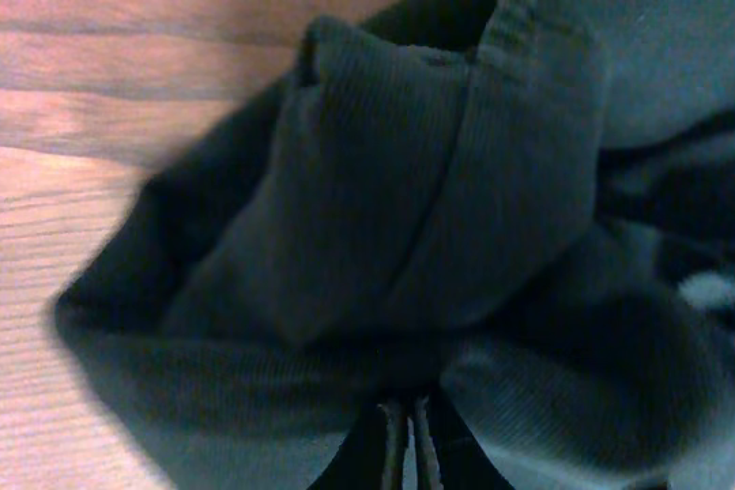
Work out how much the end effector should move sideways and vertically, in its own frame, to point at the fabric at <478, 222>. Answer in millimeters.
The alignment correction needed for the fabric at <478, 222> in gripper coordinates is 18 millimeters right and 28 millimeters up.
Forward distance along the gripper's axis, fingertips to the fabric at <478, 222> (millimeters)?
Measured along the approach axis, the fingertips are short of the fabric at <478, 222> by 32 millimeters.
